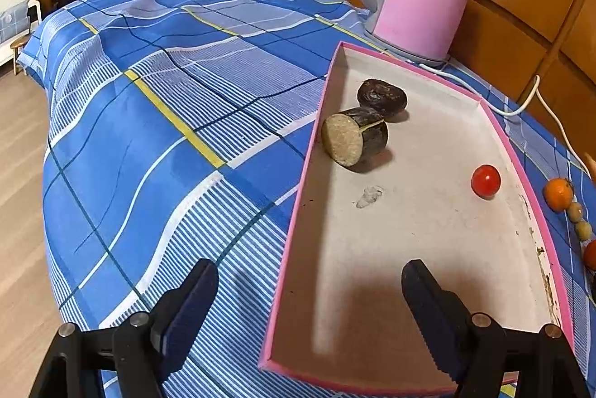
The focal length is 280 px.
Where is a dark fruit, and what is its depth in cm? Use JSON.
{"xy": [382, 96], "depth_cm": 22.3}
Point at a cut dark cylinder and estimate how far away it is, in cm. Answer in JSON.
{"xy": [355, 139], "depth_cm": 16.7}
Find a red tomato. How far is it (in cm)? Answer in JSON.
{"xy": [486, 180], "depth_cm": 19.2}
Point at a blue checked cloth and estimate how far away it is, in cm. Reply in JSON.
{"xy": [167, 123], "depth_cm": 17.9}
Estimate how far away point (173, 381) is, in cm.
11.6
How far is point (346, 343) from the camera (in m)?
0.11
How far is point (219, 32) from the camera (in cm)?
31.8
